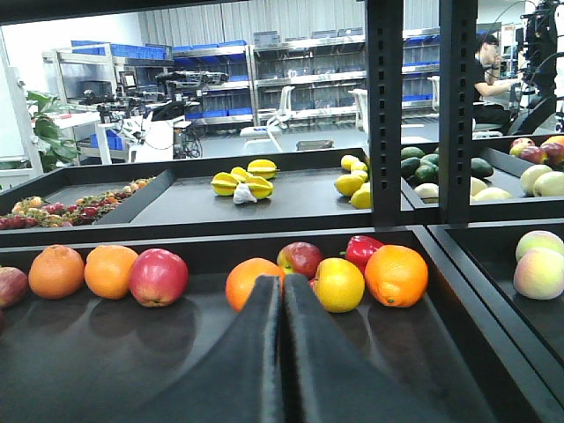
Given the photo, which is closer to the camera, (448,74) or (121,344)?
(121,344)

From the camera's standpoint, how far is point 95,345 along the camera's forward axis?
65.5cm

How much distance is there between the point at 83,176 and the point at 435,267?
1.411 meters

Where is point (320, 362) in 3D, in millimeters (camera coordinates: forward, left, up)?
(76, -7, -28)

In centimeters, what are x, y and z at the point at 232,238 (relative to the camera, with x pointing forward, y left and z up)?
(83.6, 9.4, -7.7)

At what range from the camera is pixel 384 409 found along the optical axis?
6.1 cm

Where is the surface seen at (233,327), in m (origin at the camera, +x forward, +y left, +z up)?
(0.086, 0.010, -0.026)

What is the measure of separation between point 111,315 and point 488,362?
1.874 feet

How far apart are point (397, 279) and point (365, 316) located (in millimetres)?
76

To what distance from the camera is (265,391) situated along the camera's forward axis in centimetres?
6.7

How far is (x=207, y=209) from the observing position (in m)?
1.251

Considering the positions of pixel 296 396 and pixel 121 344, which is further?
pixel 121 344

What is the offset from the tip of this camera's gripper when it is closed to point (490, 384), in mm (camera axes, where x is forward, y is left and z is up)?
(357, -226, -172)

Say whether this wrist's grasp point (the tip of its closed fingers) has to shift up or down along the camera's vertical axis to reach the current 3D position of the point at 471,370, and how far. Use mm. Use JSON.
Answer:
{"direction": "down", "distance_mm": 177}

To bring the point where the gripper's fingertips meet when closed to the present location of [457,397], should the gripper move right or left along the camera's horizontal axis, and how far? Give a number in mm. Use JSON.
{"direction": "right", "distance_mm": 199}

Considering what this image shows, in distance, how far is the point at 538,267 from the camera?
2.125 ft

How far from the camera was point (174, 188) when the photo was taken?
1.531 m

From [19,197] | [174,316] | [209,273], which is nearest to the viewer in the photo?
[174,316]

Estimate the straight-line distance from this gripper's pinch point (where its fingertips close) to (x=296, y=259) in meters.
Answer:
0.636

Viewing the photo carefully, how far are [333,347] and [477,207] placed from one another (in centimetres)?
89.4

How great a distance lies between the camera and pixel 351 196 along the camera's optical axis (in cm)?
124.5

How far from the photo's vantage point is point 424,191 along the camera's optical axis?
3.319ft

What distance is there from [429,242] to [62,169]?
1.394m

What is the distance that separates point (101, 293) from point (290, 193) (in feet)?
2.264

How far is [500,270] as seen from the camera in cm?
76.8

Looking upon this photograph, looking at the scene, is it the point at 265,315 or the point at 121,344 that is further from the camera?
the point at 121,344

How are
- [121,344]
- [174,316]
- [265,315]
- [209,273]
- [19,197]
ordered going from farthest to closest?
[19,197] → [209,273] → [174,316] → [121,344] → [265,315]
